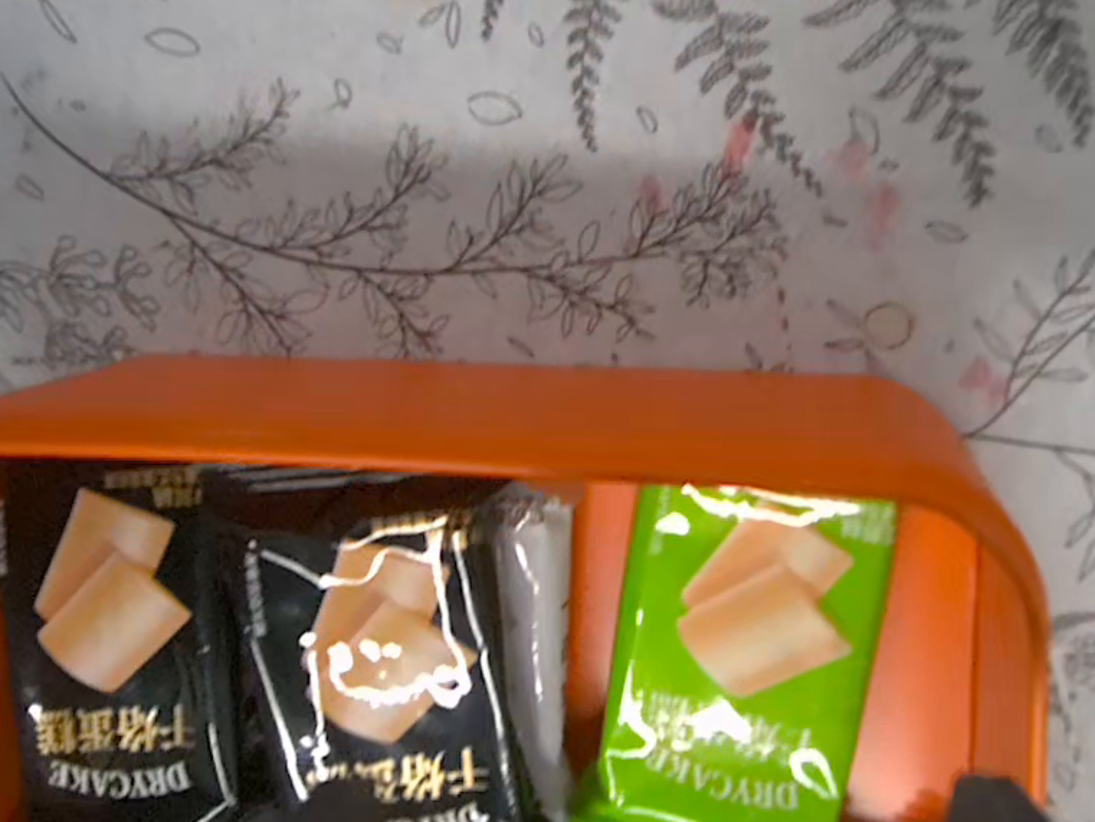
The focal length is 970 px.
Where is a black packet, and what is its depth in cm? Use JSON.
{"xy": [134, 756], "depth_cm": 17.0}
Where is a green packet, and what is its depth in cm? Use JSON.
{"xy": [757, 576], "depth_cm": 16.7}
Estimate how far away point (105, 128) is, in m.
0.195
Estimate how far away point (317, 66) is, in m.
0.188
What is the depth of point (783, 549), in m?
0.166
